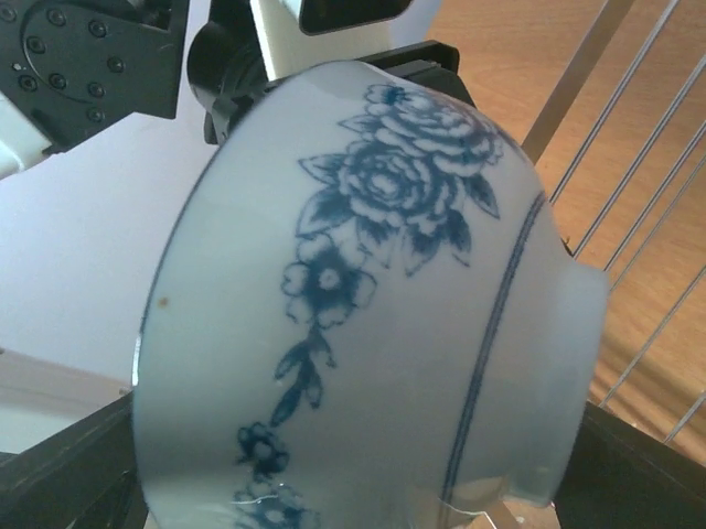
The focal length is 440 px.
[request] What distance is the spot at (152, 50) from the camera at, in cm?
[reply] About 17.6 cm.
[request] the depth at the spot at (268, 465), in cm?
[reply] It's roughly 6.4 cm from the lens.
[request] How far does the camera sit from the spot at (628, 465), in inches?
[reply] I'd say 2.6 in.
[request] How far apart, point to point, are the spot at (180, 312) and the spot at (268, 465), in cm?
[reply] Just about 2.6 cm.
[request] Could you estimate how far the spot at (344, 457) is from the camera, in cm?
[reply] About 6.5 cm from the camera.
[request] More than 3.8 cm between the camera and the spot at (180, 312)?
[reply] yep
